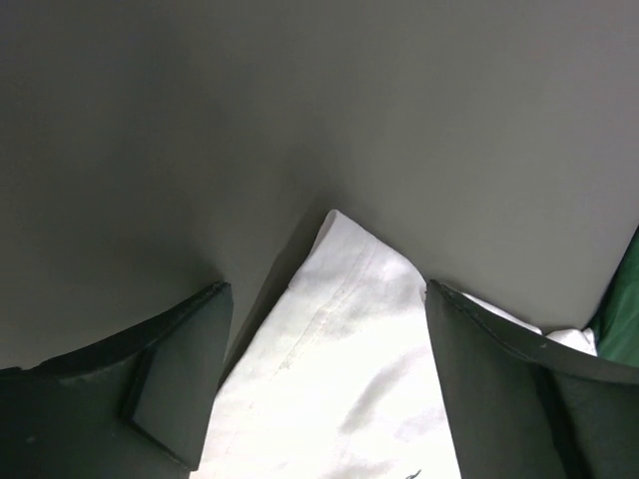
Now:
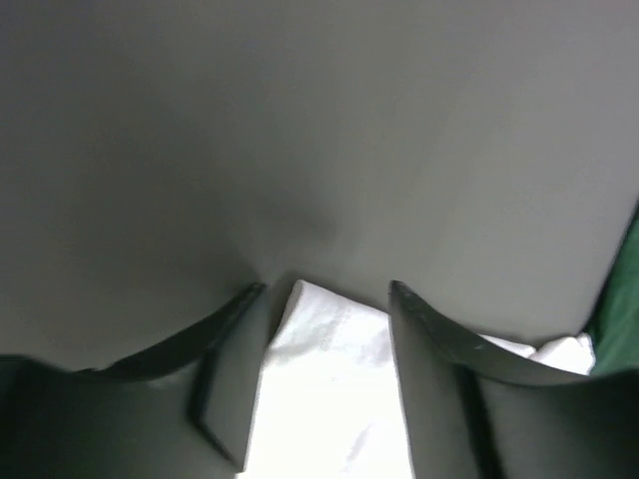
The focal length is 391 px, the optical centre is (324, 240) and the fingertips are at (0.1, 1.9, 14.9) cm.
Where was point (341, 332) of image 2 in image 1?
[369, 266]
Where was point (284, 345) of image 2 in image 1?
[313, 270]
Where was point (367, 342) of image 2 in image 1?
[391, 282]
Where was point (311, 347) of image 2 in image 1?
[338, 276]
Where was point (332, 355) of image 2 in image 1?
[357, 288]
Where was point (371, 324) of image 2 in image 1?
[396, 265]
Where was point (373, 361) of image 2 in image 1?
[395, 301]
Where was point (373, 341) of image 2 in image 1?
[396, 282]
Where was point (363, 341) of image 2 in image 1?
[388, 280]
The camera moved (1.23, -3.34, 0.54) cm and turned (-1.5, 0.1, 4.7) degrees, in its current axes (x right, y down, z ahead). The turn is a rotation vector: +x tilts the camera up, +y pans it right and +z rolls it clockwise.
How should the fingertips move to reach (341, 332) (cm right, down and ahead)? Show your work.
Match in image 1: (369, 266)
Lens distortion: small
Corrected for the turn = (369, 266) rotated by (1.5, -0.1, -4.7) degrees = (370, 252)
Parallax in y = 252 − 332 = -80 px
Pixels from centre = 252 − 240 = 12 px
Depth = (focal length × move down − pixels from centre × move ahead) / parallax = (391 × (-3.34) − 12 × 0.54) / (-80) = (-1305.94 − 6.48) / (-80) = -1312.42 / (-80) = 16.4 cm
Right of the camera = (x − centre x) × depth / focal length = (341 − 324) × 16.4 / 391 = 0.7 cm
Down from the camera = (y − centre y) × depth / focal length = (332 − 240) × 16.4 / 391 = 3.9 cm
From the fingertips = (right, down, depth) − fingertips = (0.7, 3.9, 16.4) − (0.1, 1.9, 14.9) = (0.6, 2.0, 1.5) cm
Between the fingers? no
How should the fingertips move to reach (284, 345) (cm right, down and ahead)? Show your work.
Match in image 1: (313, 270)
Lens distortion: small
Corrected for the turn = (313, 270) rotated by (1.5, -0.1, -4.7) degrees = (314, 261)
Parallax in y = 261 − 345 = -84 px
Pixels from centre = 261 − 240 = 21 px
Depth = (focal length × move down − pixels from centre × move ahead) / parallax = (391 × (-3.34) − 21 × 0.54) / (-84) = (-1305.94 − 11.34) / (-84) = -1317.28 / (-84) = 15.7 cm
Right of the camera = (x − centre x) × depth / focal length = (284 − 324) × 15.7 / 391 = -1.6 cm
Down from the camera = (y − centre y) × depth / focal length = (345 − 240) × 15.7 / 391 = 4.2 cm
From the fingertips = (right, down, depth) − fingertips = (-1.6, 4.2, 15.7) − (0.1, 1.9, 14.9) = (-1.7, 2.3, 0.8) cm
Between the fingers? no
